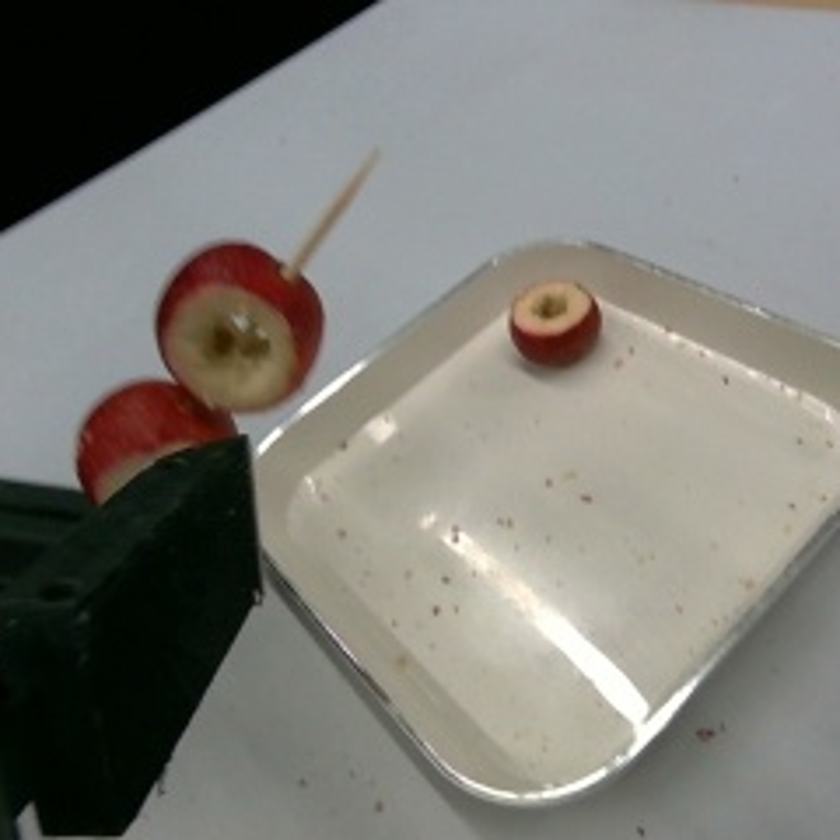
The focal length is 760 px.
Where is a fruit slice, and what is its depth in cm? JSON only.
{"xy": [148, 421], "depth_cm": 14.4}
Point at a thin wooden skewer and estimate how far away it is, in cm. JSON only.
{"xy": [285, 271], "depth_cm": 13.9}
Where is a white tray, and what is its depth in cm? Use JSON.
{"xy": [540, 530], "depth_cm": 21.2}
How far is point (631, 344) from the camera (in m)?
0.250
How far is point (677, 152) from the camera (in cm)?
32.3
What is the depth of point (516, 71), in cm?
41.6
